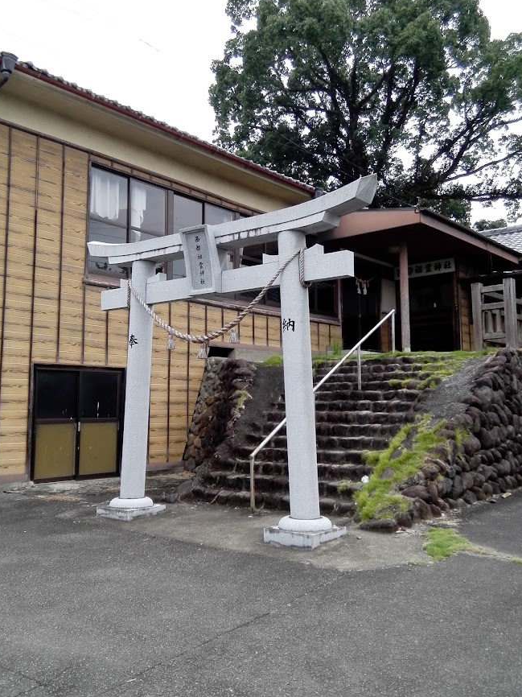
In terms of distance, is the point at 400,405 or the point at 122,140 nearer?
the point at 400,405

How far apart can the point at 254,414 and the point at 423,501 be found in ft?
12.4

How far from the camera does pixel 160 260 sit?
7.79 metres

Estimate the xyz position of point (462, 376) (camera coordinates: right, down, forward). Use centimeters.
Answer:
(291, 40, 934)

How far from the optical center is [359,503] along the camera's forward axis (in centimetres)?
692

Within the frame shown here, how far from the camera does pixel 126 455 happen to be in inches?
308

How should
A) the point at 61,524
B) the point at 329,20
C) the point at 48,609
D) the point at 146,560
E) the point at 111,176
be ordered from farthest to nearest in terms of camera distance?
the point at 329,20
the point at 111,176
the point at 61,524
the point at 146,560
the point at 48,609

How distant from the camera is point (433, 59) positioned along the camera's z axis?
24.3m

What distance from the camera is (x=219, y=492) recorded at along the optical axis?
8.29 meters

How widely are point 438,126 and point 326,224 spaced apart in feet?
76.2

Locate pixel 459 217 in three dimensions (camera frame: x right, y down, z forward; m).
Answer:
(8.22, -5.41, 26.62)

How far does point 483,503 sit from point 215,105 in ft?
79.2

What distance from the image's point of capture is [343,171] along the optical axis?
90.7 feet

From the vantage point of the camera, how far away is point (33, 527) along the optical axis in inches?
278

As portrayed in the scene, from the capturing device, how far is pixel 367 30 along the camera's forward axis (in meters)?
24.0

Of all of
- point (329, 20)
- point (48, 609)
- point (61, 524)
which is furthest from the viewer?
point (329, 20)

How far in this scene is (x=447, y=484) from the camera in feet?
24.2

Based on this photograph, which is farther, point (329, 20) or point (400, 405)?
point (329, 20)

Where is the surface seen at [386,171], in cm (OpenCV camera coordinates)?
(533, -754, 2734)

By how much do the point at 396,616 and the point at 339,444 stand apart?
457cm

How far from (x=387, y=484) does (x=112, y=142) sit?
291 inches

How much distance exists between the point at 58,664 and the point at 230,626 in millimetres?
1034

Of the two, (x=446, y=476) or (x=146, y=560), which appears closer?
(x=146, y=560)
